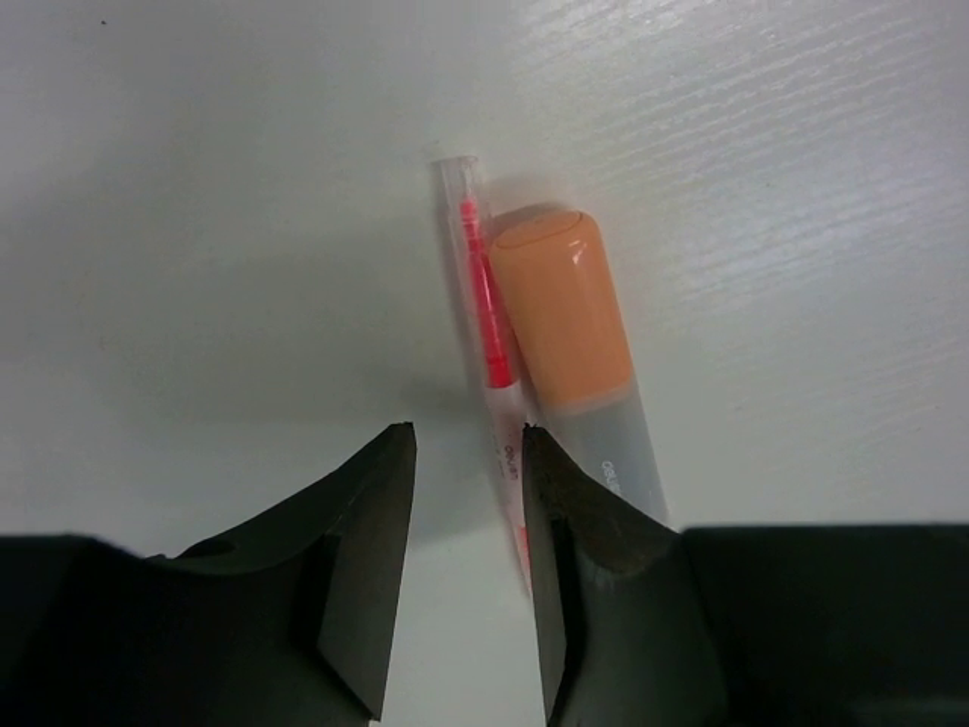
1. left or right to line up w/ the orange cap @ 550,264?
right
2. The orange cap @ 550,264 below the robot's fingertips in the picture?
no
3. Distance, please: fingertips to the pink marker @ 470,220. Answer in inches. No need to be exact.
2
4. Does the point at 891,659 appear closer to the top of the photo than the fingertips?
no
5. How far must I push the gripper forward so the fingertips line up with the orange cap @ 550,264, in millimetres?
12
